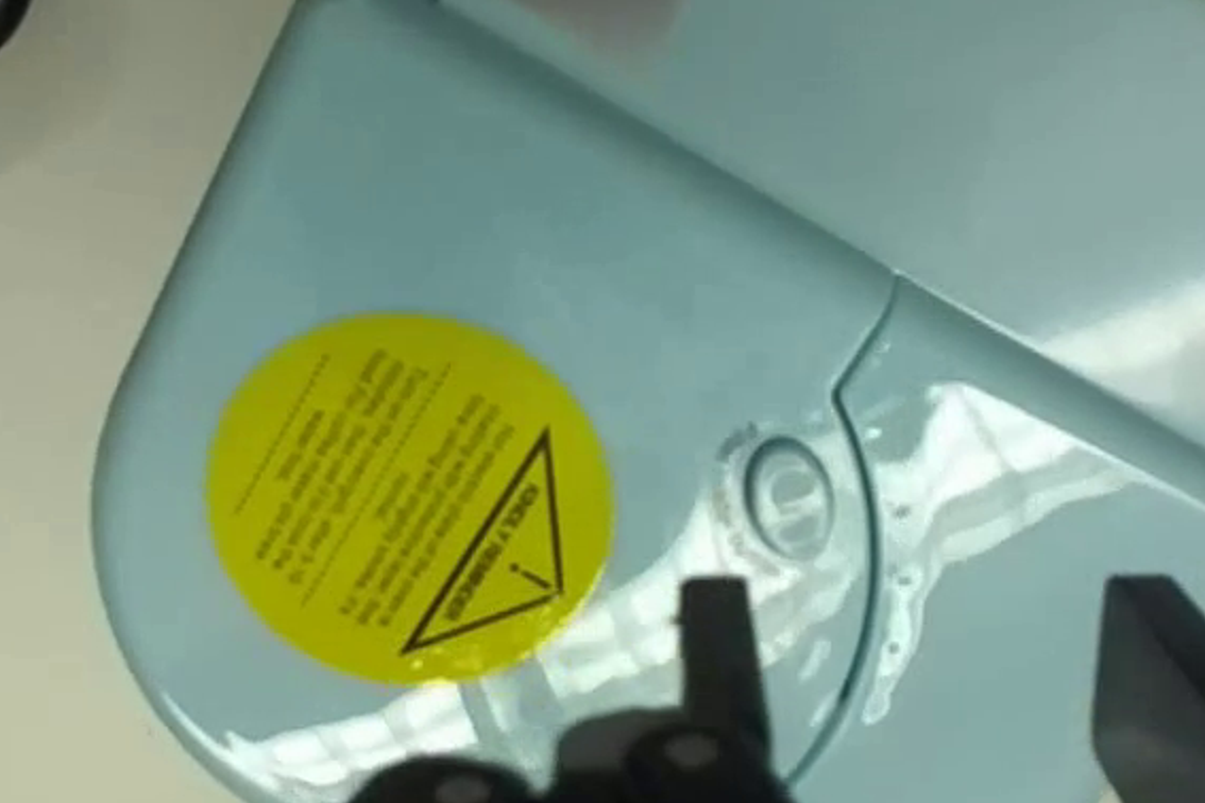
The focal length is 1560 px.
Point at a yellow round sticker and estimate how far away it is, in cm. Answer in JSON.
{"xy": [415, 506], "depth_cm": 24.5}
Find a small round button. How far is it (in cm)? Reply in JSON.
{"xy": [791, 489], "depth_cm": 24.2}
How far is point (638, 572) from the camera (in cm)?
24.7
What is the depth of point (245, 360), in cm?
23.7
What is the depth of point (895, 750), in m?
0.260
